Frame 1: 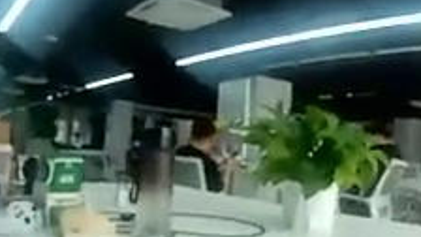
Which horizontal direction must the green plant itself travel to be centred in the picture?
left
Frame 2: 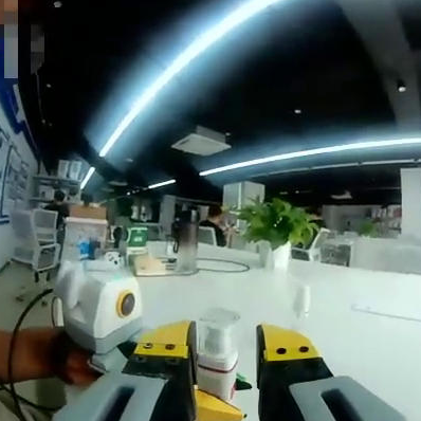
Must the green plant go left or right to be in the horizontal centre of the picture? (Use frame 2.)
left
